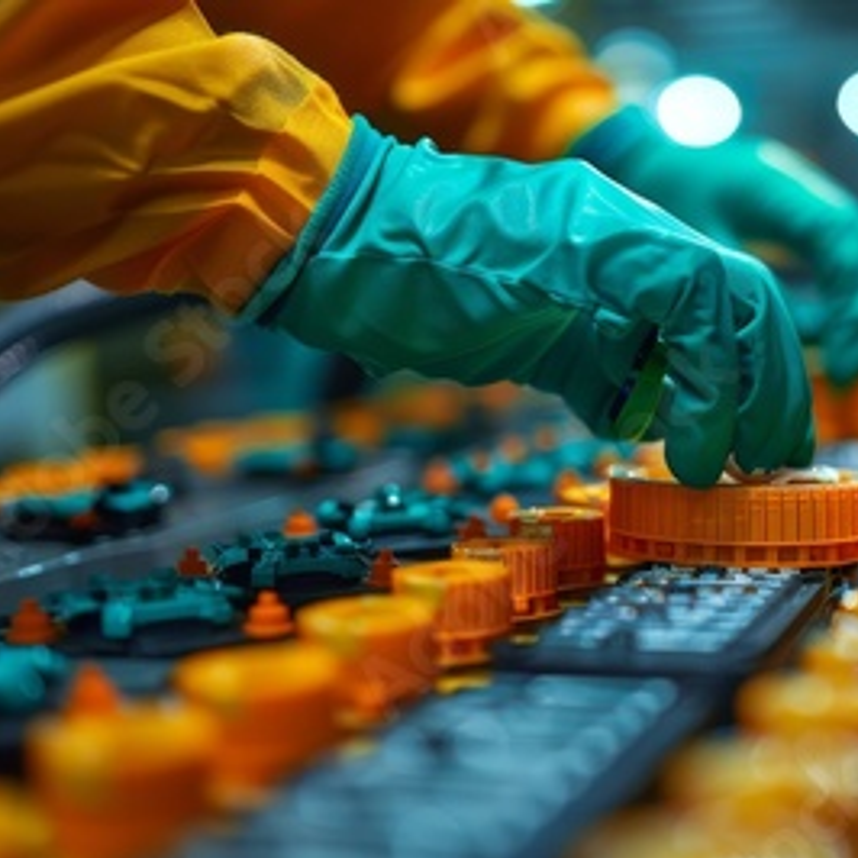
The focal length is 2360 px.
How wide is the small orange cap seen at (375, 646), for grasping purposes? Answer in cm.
4.1 centimeters
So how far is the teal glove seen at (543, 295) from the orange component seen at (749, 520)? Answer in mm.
110 millimeters
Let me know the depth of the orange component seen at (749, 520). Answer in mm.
841 millimeters
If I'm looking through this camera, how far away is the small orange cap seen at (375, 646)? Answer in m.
0.666 meters
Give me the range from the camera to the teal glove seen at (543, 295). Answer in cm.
85.1 centimeters
